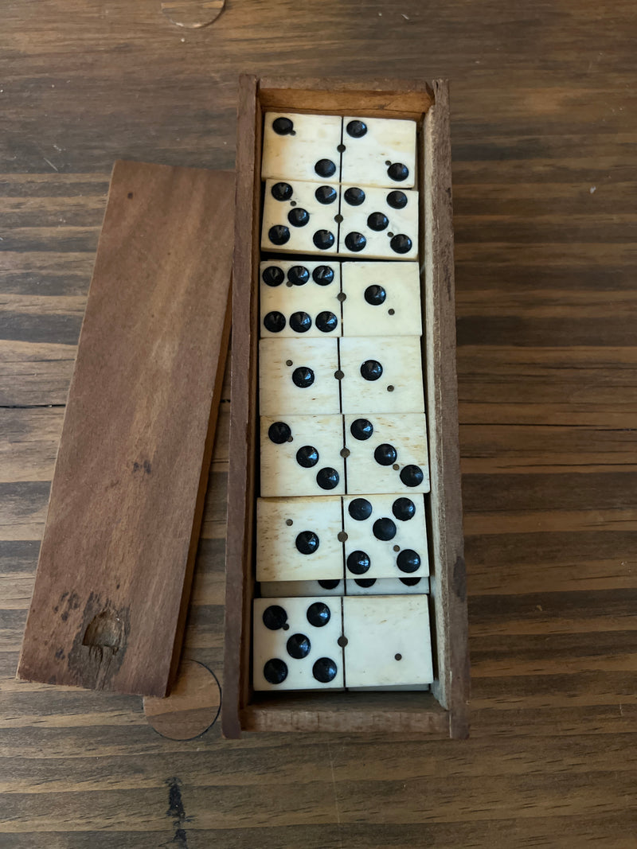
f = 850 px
how long is the thing, the stack of dominoes
[cm]
15.4 cm.
What's the actual width across the dark wood plank, in cm?
4.3 cm.
Hey, how wide's the wooden box, in cm?
5.7 cm.
